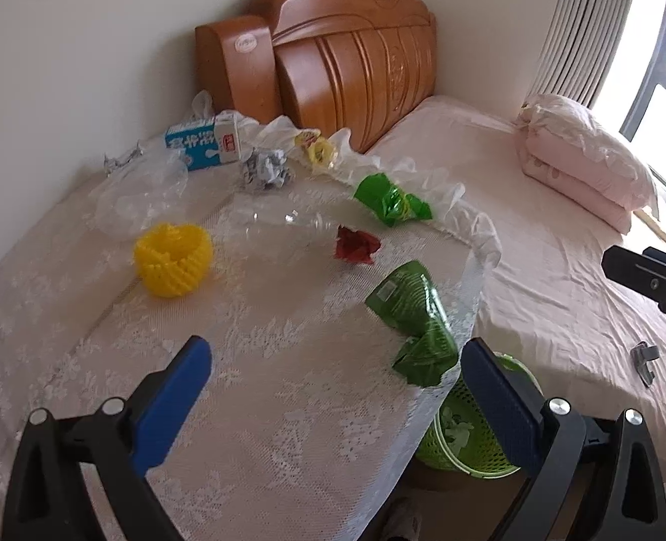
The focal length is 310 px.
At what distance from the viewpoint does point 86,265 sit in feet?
0.954

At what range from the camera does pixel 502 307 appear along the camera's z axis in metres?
0.673

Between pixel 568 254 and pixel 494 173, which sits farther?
pixel 494 173

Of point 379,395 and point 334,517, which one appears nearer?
point 334,517

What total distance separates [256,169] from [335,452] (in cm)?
32.1

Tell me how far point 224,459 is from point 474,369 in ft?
0.656

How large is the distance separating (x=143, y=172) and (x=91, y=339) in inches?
8.50

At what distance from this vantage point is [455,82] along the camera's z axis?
145.4cm

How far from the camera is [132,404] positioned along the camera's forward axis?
0.070m

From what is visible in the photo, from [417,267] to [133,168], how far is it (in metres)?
0.372

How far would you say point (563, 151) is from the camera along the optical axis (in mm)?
900

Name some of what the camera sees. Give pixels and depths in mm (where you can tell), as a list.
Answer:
- clear plastic bottle (286,223)
- yellow foam net (173,258)
- red wrapper (356,244): 310 mm
- green wrapper (414,319): 258 mm
- blue-white carton (201,143): 381 mm
- lace-covered table (266,409)

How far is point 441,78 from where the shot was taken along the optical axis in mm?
1479

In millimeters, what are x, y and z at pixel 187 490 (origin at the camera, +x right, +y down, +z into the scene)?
(-113, 172, 175)

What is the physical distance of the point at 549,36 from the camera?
1017 mm

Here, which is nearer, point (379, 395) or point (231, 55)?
point (379, 395)

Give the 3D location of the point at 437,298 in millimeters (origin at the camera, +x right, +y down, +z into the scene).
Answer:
(93, 26, 267)

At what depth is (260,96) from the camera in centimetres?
53.9
